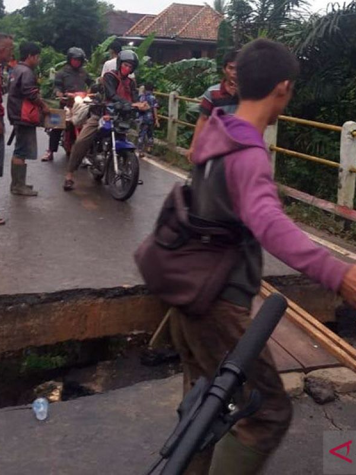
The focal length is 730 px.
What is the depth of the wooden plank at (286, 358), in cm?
457.8
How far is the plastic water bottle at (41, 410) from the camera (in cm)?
402.0
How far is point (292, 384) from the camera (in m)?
4.316
